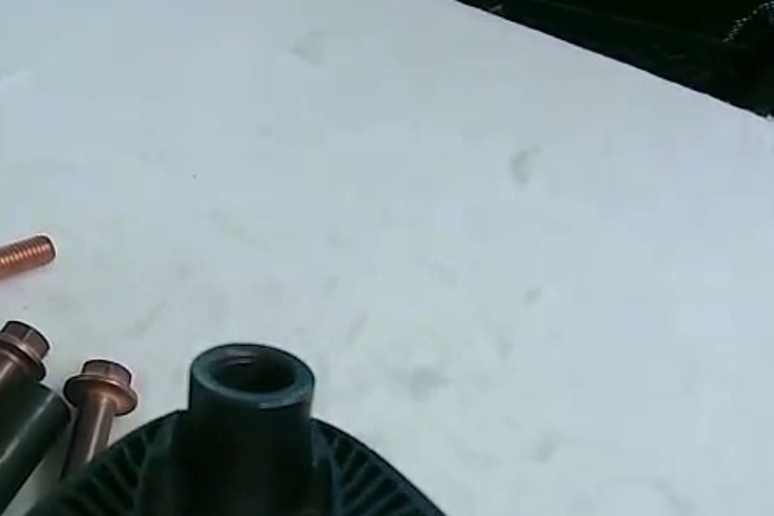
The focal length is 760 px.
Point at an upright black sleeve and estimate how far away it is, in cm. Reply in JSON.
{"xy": [249, 429], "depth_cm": 11.9}
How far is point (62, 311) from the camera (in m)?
0.24
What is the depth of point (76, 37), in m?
0.34
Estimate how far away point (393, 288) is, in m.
0.28
